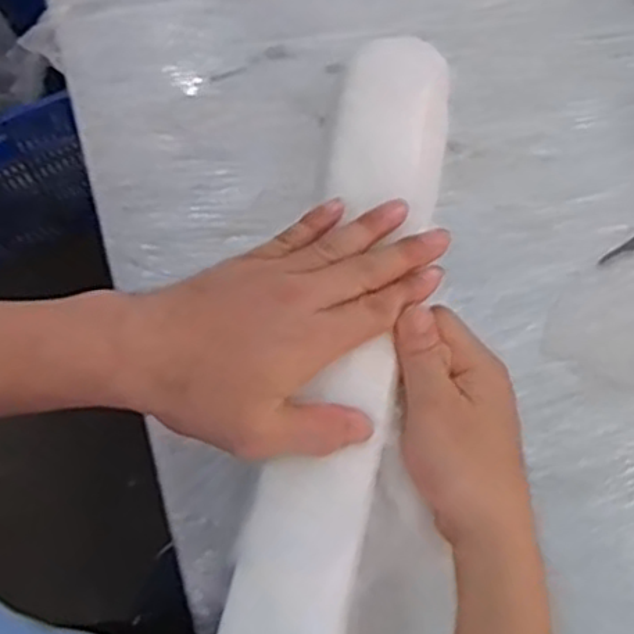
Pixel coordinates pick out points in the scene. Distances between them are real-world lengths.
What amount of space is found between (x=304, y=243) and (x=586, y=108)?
29.93 inches

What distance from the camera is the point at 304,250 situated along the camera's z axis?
0.480 meters

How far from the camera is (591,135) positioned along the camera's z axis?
1085mm

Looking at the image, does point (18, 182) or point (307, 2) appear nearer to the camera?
point (307, 2)

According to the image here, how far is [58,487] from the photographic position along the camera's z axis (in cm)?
149.9

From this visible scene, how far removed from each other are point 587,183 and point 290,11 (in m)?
0.474

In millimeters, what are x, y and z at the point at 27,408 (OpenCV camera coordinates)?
(-139, 44, 420)

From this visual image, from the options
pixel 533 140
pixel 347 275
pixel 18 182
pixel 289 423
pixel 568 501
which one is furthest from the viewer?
pixel 18 182

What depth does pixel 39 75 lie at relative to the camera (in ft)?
4.177

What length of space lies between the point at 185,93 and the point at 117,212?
19.6cm

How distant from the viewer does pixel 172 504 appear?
89.3 centimetres

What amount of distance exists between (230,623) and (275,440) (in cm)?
8.8

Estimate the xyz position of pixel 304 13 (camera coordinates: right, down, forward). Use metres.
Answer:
(-0.017, -0.422, 1.155)

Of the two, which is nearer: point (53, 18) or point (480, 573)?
point (480, 573)

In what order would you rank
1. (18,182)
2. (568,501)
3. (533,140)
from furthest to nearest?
(18,182)
(533,140)
(568,501)

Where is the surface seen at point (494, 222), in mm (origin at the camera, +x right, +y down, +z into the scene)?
(215, -114, 1001)

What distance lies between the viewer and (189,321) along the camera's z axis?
0.438 meters

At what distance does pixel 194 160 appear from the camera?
108.5 cm

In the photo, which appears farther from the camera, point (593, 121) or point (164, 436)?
point (593, 121)

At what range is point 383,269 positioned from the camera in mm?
476

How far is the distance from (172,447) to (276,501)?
1.635 feet

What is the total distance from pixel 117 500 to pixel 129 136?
0.689m

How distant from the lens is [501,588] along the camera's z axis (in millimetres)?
424
